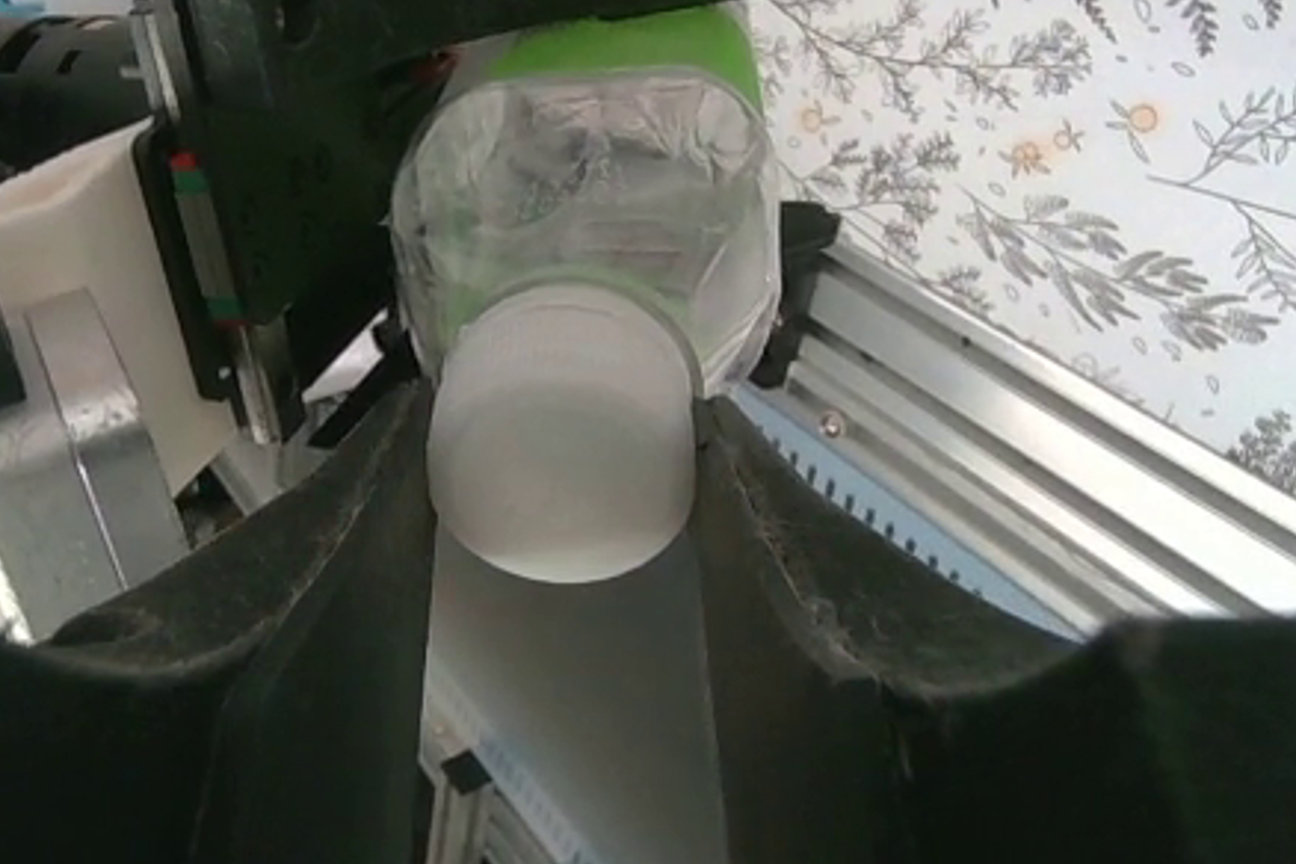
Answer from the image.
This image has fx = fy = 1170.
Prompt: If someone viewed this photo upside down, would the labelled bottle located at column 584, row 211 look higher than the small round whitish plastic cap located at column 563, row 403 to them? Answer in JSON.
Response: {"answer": "no"}

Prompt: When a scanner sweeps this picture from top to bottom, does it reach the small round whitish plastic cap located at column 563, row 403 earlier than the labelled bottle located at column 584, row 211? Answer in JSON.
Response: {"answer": "no"}

